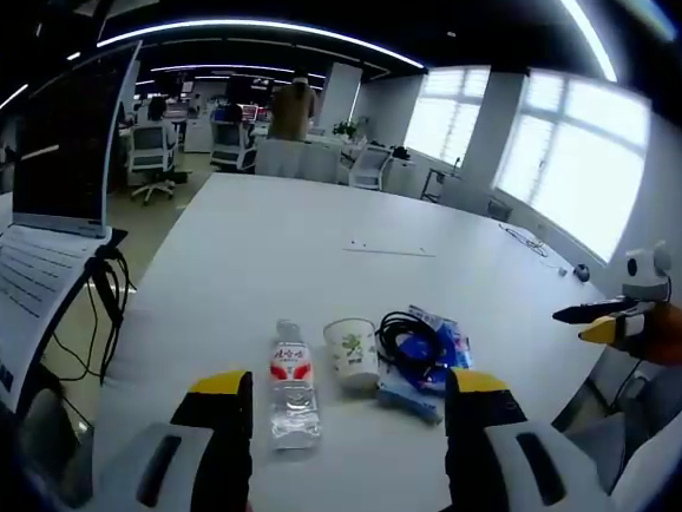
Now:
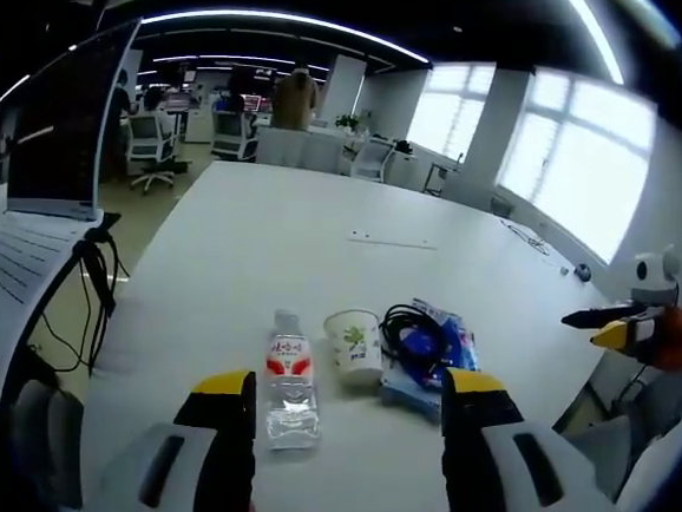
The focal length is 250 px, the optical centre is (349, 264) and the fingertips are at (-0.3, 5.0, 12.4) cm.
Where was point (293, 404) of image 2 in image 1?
[295, 405]
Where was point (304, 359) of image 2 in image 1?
[305, 364]
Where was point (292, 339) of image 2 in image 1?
[293, 346]
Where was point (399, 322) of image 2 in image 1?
[395, 329]
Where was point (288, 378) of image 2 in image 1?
[290, 382]
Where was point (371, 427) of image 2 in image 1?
[369, 428]
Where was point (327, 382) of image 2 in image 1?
[327, 386]
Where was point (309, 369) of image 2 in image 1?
[310, 374]
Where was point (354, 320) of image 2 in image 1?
[351, 327]
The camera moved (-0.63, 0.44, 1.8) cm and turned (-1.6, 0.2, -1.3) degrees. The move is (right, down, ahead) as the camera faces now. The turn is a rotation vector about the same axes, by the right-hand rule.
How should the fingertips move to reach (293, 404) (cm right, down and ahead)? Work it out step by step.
Same point in image 1: (295, 405)
Lens distortion: too large to triangulate
Depth ≈ 23.3 cm
Right of the camera ≈ -6.0 cm
Down from the camera ≈ 15.0 cm
From the fingertips = (right, down, depth) − fingertips = (-6.0, 15.0, 23.3) − (-0.3, 5.0, 12.4) = (-5.7, 10.0, 10.9) cm
Would closing now pinch that exact spot? no
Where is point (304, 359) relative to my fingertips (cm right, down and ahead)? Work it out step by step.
Same point in image 1: (305, 364)
Lens distortion: small
With the camera's turn undone = (305, 364) rotated by (1.6, -0.2, 1.3) degrees = (302, 355)
Disparity in y = 355 − 359 = -4 px, too small to triangulate
Depth ≈ 23.9 cm
Right of the camera ≈ -4.6 cm
Down from the camera ≈ 9.6 cm
From the fingertips = (right, down, depth) − fingertips = (-4.6, 9.6, 23.9) − (-0.3, 5.0, 12.4) = (-4.3, 4.6, 11.5) cm
Would closing now pinch that exact spot? no
